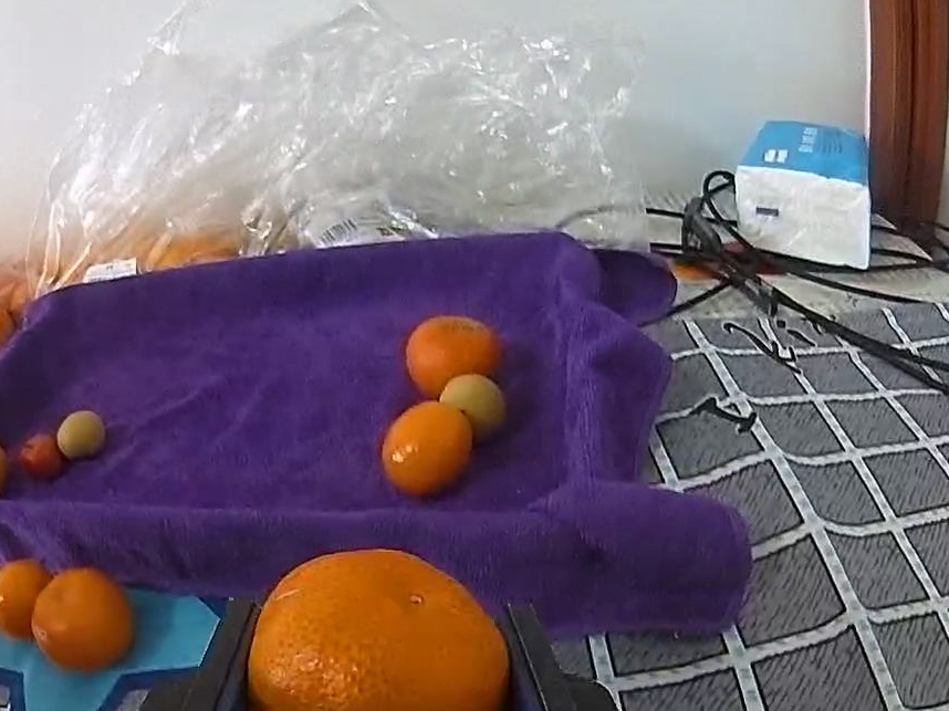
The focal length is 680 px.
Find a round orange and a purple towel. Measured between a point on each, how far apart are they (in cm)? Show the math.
Round orange: pixel (424, 450), depth ≈ 24.7 cm
Purple towel: pixel (246, 386), depth ≈ 34.0 cm
Gap across the image ≈ 9.0 cm
Depth gap = 34.0 − 24.7 = 9.3 cm
Distance = √(gap across the image² + depth gap²) = √(9.0² + 9.3²) = 12.9 cm
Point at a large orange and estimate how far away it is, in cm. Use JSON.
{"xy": [375, 660], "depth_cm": 9.0}
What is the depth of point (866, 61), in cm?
39.0
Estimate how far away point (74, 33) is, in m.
0.420
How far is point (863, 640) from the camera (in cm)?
16.1
